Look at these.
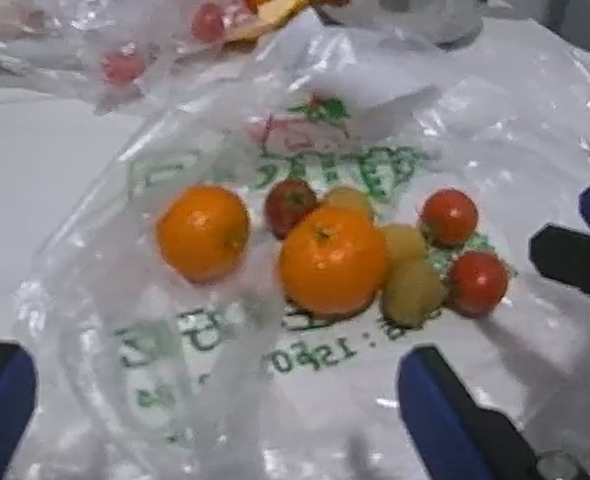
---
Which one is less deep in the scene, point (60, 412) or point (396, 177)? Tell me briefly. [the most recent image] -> Point (60, 412), I think.
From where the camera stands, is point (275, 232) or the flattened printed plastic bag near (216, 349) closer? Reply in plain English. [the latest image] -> The flattened printed plastic bag near (216, 349), by the look of it.
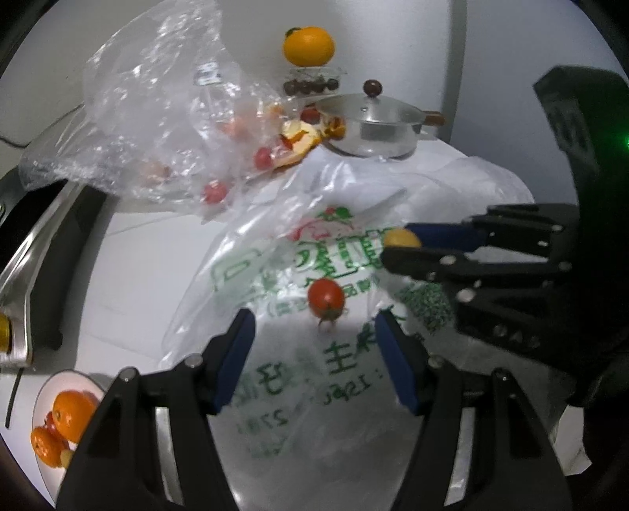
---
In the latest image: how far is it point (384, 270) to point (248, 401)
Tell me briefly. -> About 14.4 cm.
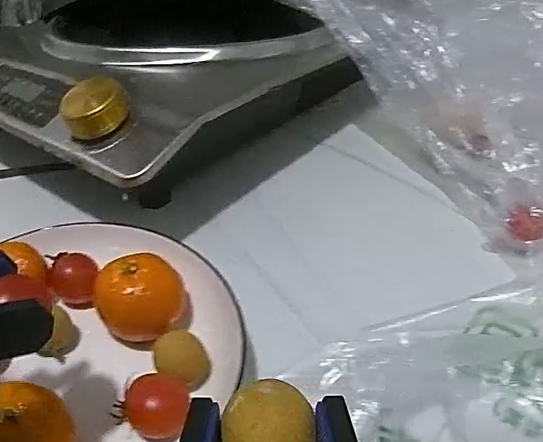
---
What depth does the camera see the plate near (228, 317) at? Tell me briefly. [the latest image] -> 23.3 cm, roughly.
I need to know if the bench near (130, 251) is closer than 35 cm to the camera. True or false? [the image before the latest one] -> True.
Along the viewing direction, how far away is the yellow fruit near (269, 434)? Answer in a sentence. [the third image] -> Its depth is about 10.7 cm.
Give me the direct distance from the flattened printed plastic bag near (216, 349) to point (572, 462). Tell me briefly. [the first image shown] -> Approximately 16.5 cm.
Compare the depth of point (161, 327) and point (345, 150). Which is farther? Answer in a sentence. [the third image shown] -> The farther one is point (345, 150).
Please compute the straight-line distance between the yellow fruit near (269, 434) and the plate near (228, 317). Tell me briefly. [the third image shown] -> Just about 12.8 cm.
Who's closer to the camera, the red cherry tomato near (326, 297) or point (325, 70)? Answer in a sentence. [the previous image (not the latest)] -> It's the red cherry tomato near (326, 297).
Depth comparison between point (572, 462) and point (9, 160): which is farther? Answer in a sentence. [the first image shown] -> Point (9, 160) is more distant.
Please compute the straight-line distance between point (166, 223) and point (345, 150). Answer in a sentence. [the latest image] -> It comes to 17.8 cm.
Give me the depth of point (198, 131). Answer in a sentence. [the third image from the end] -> It's 25.0 cm away.
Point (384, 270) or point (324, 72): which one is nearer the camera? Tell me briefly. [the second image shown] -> Point (384, 270), I think.
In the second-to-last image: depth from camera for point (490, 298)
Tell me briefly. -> Around 7.2 cm.
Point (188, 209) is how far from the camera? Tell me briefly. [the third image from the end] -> Looks like 22.6 cm.
